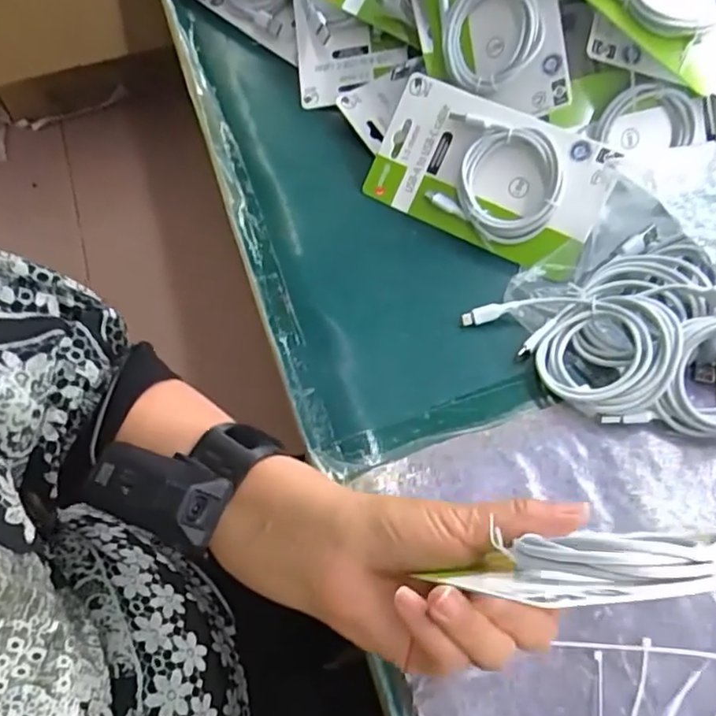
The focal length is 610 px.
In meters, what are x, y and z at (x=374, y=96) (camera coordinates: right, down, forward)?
(0.016, -0.228, 0.546)

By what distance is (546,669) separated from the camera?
310mm

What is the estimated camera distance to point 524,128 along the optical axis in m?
0.46

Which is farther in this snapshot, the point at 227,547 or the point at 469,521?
the point at 227,547

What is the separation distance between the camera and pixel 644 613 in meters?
0.32

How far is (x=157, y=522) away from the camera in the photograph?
10.65 inches

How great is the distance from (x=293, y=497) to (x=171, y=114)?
1.59 meters

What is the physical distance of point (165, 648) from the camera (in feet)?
1.20

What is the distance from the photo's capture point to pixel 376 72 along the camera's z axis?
1.847ft

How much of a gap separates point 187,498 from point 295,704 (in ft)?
1.11

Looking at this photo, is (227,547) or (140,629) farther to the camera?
(140,629)

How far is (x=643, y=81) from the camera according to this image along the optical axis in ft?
1.47

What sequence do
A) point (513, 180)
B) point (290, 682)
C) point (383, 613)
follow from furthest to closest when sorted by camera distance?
point (290, 682) > point (513, 180) > point (383, 613)

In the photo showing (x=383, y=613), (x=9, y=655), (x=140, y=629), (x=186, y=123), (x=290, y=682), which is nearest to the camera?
(x=9, y=655)

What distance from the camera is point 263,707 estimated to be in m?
0.51

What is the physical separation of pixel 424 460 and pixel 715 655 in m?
0.19

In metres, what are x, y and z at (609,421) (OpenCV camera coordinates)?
(0.161, 0.041, 0.380)

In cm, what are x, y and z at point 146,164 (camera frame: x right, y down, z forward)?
(-57.2, -52.4, 172.7)

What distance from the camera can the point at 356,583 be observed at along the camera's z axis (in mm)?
265

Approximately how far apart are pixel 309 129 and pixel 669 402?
1.252 ft

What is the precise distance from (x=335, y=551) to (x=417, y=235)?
0.29m

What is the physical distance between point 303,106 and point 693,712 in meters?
0.54
